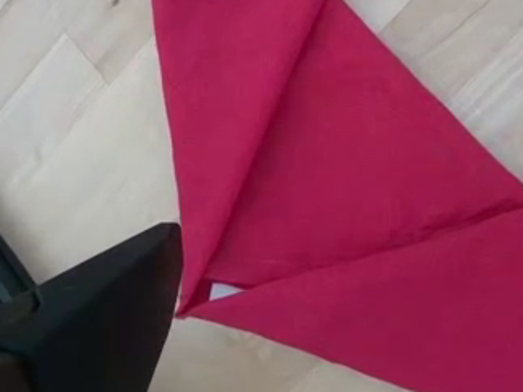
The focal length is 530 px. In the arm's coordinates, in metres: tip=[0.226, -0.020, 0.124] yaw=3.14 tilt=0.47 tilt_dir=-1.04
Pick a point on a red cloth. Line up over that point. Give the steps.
Red cloth: pixel (355, 213)
Where the gripper would land: (412, 215)
Error right in the picture ~ -0.027 m
Error up in the picture ~ 0.001 m
Picture right, in the arm's axes = (cos(yaw), sin(yaw)) = (cos(3.14), sin(3.14)) = (-1.000, 0.002)
Picture up, in the arm's axes = (-sin(yaw), cos(yaw)) = (-0.002, -1.000)
Move = error right * picture right + error up * picture up = -0.027 * (-1.000, 0.002) + 0.001 * (-0.002, -1.000) = (0.027, -0.001) m
Target = tip + move = (0.226, -0.020) + (0.027, -0.001) = (0.253, -0.021) m
Distance to move = sqrt(0.027**2 + (-0.001)**2) = 0.027 m
Lined up before moving (within 0.02 m)? 0.027 >= 0.02, so no
